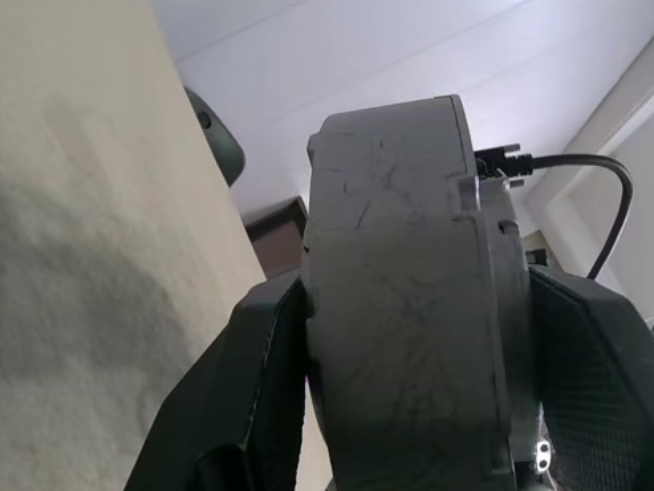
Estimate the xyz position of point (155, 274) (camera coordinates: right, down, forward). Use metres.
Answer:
(-0.120, 0.020, 0.375)

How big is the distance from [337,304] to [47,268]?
21.1cm

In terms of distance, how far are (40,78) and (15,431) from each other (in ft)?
0.800

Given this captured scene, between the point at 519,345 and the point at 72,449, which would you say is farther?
the point at 72,449

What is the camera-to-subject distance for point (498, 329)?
0.078 meters

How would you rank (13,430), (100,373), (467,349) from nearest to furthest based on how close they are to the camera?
(467,349) → (13,430) → (100,373)

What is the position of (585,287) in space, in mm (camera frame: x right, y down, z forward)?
(41, 7, 79)

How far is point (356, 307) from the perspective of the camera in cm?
8.6

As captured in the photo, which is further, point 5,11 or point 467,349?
point 5,11

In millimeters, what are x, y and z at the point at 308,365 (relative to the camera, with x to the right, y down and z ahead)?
(-3, 21, 92)

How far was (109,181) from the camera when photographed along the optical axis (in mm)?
373

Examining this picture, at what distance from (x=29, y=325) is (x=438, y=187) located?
197 mm

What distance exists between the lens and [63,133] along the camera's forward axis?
0.337 meters

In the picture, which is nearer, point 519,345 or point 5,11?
point 519,345

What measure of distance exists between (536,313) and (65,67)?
0.412 metres

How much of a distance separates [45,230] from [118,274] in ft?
0.200

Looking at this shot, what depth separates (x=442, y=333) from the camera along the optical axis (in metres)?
0.080

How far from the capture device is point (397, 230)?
9.0 centimetres

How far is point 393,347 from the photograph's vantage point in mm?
82

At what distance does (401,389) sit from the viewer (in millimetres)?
81

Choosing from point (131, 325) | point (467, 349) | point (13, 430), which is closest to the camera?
point (467, 349)

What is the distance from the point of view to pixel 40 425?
0.667 feet

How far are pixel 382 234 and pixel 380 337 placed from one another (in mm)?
18
